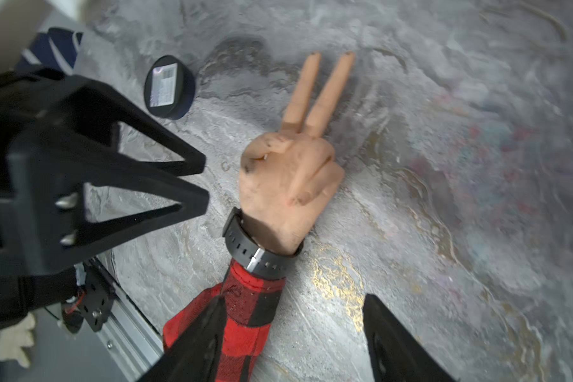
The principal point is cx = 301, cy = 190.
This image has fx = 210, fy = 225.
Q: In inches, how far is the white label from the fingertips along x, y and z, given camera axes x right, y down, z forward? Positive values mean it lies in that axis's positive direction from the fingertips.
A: [-7.1, -7.7, 7.8]
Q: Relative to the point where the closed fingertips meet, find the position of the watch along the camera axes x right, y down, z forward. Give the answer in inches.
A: [-1.0, 0.3, 3.1]
